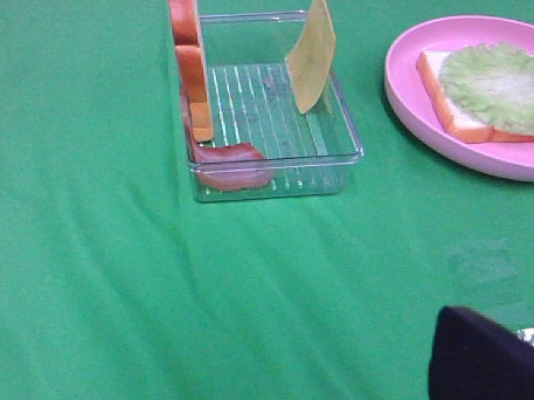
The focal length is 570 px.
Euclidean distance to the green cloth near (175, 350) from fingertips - 10.6 inches
